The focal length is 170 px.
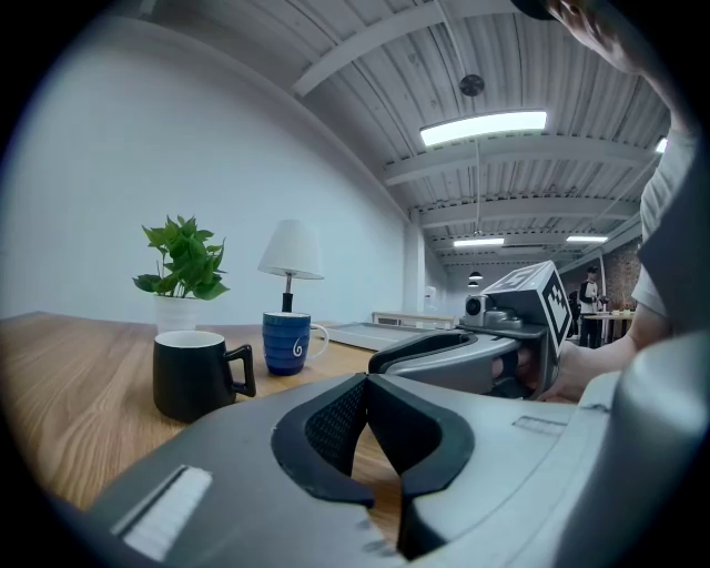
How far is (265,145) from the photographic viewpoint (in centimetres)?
88.9

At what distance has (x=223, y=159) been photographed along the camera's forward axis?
67.2 cm

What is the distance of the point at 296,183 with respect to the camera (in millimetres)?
1142

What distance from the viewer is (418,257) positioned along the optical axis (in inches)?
117.81

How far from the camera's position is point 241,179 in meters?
0.790

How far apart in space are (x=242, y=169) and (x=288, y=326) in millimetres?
1122

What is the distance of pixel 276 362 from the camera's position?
0.234 metres

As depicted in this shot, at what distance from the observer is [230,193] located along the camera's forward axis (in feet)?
2.458

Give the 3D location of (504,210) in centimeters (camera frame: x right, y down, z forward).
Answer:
(265.3, -134.5, 230.2)

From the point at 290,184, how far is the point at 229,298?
0.904 meters

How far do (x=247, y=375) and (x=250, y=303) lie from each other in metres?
0.892

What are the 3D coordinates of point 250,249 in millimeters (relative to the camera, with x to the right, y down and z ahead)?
(-633, -210, 881)

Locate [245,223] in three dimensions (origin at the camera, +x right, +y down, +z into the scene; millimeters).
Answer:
(-656, -359, 848)

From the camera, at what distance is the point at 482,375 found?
0.300 feet

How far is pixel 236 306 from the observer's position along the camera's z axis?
82.4 centimetres
